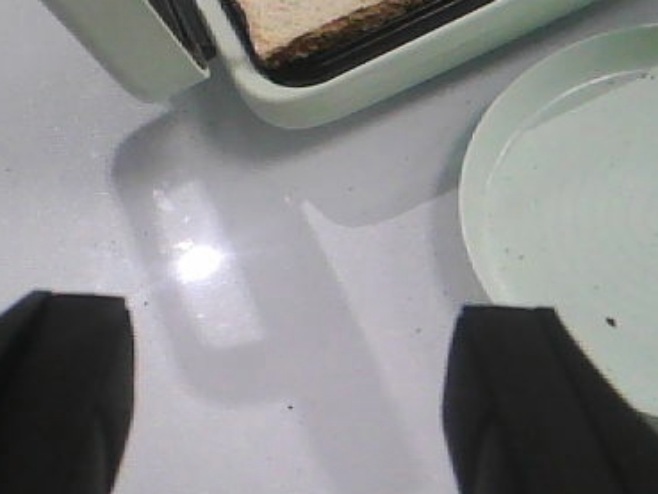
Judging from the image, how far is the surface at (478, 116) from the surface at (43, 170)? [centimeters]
22.6
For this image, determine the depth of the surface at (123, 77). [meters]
0.319
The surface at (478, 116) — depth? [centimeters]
42.2
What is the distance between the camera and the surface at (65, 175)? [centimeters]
44.8
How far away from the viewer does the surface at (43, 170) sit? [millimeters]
453
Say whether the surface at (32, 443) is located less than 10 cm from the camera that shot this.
yep
